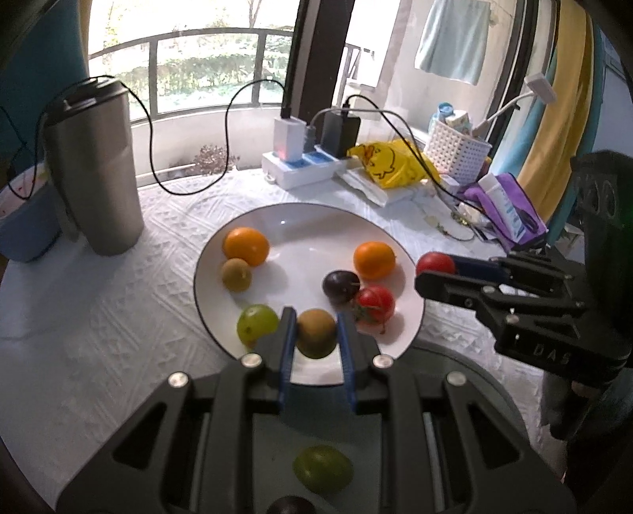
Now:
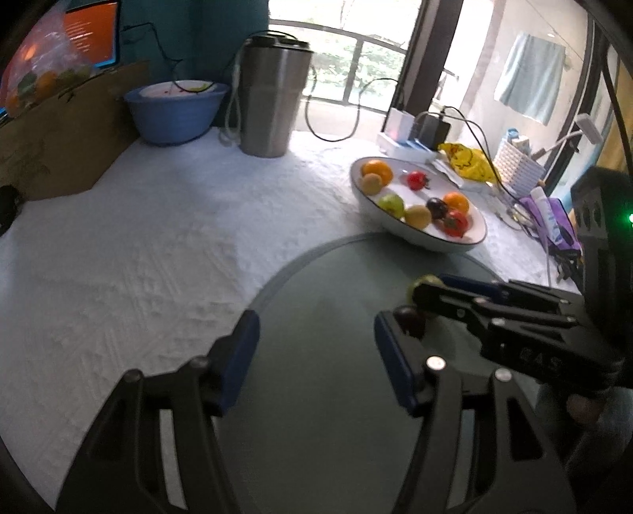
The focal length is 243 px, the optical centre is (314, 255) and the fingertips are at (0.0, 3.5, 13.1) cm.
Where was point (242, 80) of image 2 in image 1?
[54, 174]
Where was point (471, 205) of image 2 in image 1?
[399, 245]
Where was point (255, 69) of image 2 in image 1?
[60, 156]
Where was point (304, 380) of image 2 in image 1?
out of view
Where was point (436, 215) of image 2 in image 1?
[340, 300]
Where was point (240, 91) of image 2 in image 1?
[57, 188]
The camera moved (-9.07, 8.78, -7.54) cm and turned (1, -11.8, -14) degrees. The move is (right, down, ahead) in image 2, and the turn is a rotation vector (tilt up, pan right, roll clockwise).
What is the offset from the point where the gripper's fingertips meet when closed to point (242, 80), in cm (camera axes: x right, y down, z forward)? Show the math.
Same point in image 1: (54, 174)
Lens distortion: too large to triangulate
Depth by eye ≈ 22.1 cm
Right of the camera ≈ -8.4 cm
Down from the camera ≈ -20.5 cm
Offset = (right, down, depth) - fingertips = (-8.4, -20.5, 22.1) - (0.0, 3.5, 13.1) = (-8.4, -24.0, 9.0) cm
Between the fingers? no
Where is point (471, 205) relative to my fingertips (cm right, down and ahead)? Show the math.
Same point in image 1: (399, 245)
Lens distortion: too large to triangulate
Depth by eye ≈ 26.6 cm
Right of the camera ≈ 20.7 cm
Down from the camera ≈ -6.5 cm
Offset = (right, down, depth) - fingertips = (20.7, -6.5, 26.6) - (0.0, 3.5, 13.1) = (20.7, -10.0, 13.5) cm
Between the fingers? no
